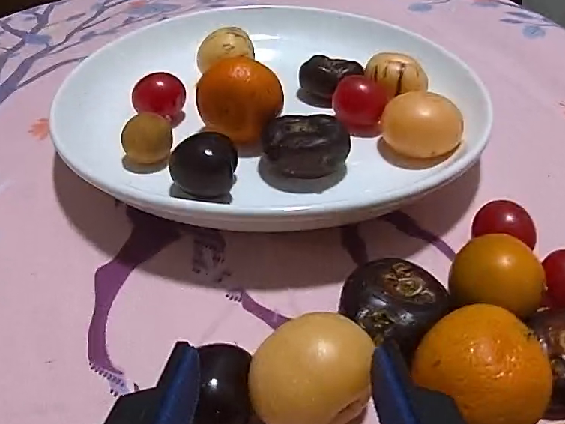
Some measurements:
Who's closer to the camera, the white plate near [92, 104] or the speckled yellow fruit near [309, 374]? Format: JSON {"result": "speckled yellow fruit"}
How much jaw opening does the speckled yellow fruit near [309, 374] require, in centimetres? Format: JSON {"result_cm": 3.9}
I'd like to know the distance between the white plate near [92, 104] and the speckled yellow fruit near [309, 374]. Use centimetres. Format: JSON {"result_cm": 22.0}
